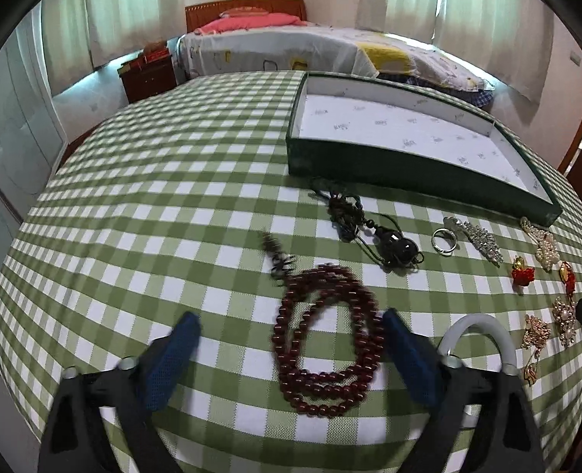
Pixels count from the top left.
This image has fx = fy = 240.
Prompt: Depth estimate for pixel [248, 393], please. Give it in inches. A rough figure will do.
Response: approx. 4 inches

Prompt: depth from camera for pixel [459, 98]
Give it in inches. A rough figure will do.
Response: approx. 32 inches

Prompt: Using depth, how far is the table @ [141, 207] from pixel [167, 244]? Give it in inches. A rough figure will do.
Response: approx. 2 inches

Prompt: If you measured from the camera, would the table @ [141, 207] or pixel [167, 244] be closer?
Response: pixel [167, 244]

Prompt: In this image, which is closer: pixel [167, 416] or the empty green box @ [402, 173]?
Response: pixel [167, 416]

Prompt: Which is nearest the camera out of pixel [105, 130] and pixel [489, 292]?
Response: pixel [489, 292]

